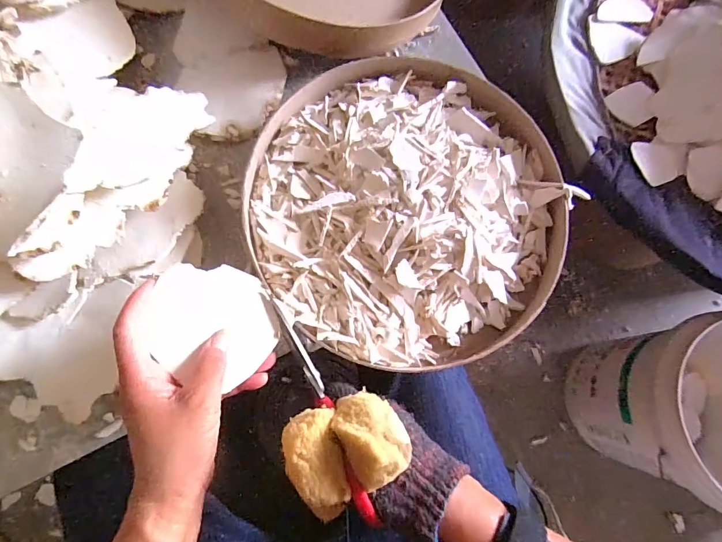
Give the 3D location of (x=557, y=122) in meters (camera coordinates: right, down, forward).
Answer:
(0.328, -0.248, 0.673)

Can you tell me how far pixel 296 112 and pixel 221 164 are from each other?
0.323 ft

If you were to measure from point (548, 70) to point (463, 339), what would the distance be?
555 millimetres

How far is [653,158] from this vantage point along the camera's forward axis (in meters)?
0.628

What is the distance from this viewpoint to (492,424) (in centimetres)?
89.1

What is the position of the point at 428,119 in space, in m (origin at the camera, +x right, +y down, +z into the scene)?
(0.070, -0.156, 0.414)

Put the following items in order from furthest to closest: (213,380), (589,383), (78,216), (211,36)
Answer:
(589,383) → (211,36) → (78,216) → (213,380)

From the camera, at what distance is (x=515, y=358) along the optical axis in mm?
910

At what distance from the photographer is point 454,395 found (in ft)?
1.362

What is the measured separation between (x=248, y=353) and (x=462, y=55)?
16.37 inches

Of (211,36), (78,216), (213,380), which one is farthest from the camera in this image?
(211,36)

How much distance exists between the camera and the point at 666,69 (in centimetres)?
66.1

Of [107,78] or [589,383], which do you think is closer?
[107,78]

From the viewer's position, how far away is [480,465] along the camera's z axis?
385mm

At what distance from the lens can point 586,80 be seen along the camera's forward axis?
0.680m

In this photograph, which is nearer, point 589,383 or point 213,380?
point 213,380

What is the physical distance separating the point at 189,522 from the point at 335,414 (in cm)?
11.1

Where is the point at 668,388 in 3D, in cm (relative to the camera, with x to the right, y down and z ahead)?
(43.9, 16.8, 57.6)

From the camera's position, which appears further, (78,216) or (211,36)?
(211,36)

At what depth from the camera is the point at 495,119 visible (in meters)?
0.434

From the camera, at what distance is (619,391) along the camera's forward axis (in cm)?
70.4

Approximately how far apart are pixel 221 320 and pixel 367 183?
0.590 feet

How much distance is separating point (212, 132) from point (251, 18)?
0.437 feet
